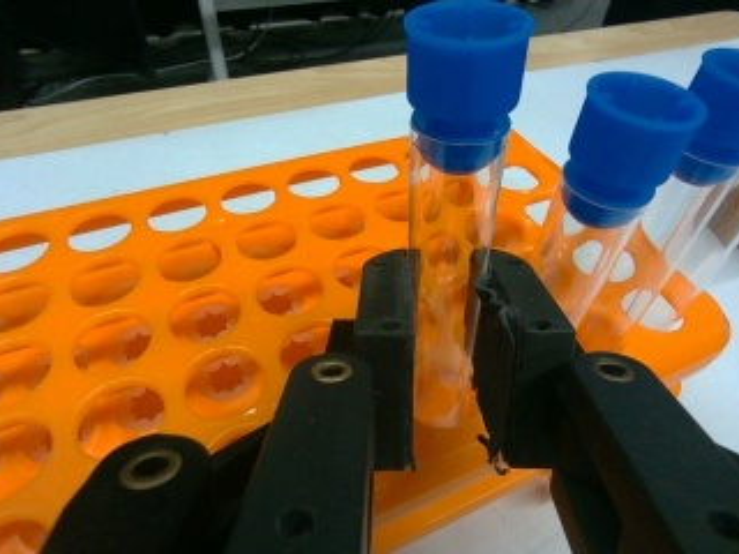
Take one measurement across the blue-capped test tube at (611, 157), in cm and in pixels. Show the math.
Real span ≈ 3.4 cm
Endpoints: (540, 274), (660, 79)
Span in the image = sqrt((660 - 540)^2 + (274 - 79)^2) = 229 px
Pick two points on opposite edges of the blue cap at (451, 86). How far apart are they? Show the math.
Real span ≈ 1.3 cm
Endpoints: (407, 86), (520, 86)
Span in the image = 520 - 407 = 113 px
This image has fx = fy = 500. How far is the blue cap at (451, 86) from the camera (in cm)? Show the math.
Distance = focal length * real span / span in the image = 500 * 1.3 / 113 = 5.8 cm
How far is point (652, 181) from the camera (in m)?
0.075
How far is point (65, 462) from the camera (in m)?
0.102
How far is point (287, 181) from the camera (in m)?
0.174
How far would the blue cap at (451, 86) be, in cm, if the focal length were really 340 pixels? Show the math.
Distance = focal length * real span / span in the image = 340 * 1.3 / 113 = 3.9 cm
